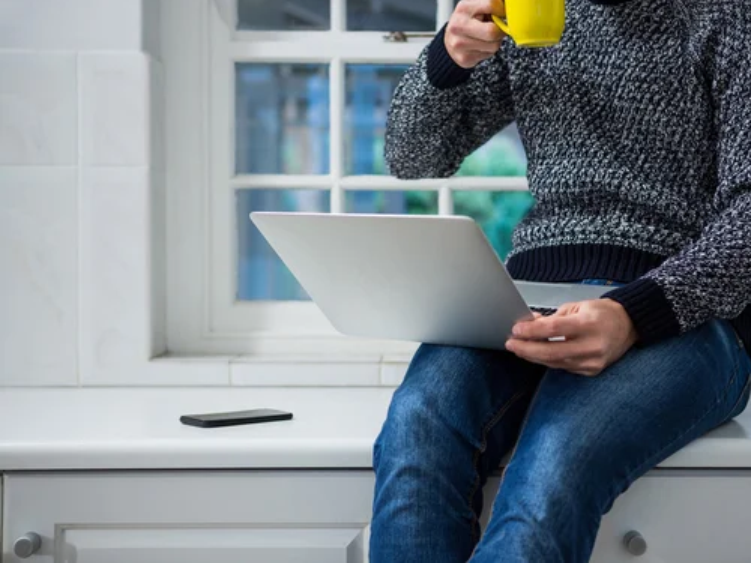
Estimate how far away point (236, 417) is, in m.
1.536
